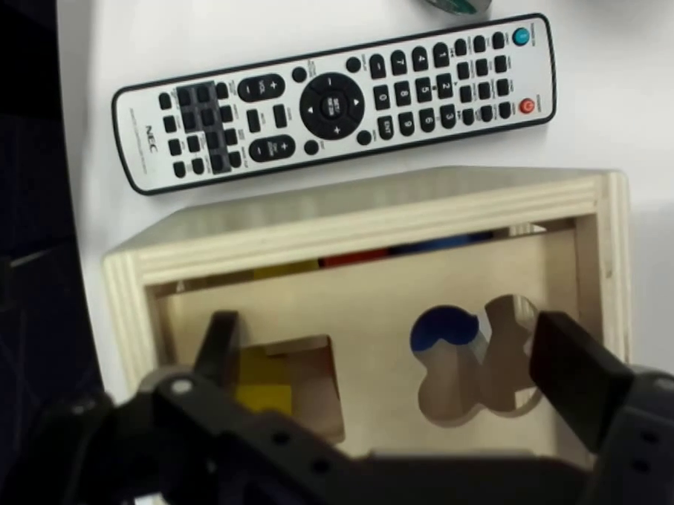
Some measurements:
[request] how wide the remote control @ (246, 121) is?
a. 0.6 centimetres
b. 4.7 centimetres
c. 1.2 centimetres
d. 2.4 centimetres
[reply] b.
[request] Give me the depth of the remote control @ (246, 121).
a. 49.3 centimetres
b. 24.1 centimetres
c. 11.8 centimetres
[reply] b.
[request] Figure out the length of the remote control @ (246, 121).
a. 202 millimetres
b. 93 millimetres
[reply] a.
